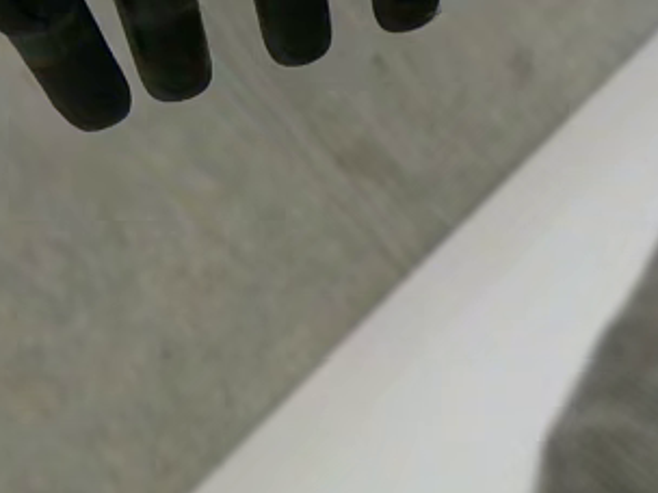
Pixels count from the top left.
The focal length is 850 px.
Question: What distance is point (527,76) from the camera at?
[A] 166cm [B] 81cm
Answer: B

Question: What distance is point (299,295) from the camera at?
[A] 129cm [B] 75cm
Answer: B

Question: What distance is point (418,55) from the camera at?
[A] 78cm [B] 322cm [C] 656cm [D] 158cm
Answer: A

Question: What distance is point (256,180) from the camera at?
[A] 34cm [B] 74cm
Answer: B

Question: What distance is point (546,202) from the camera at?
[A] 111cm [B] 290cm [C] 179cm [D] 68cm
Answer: D

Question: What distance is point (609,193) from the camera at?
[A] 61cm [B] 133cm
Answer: A

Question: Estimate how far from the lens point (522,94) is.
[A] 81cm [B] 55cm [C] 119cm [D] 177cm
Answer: A

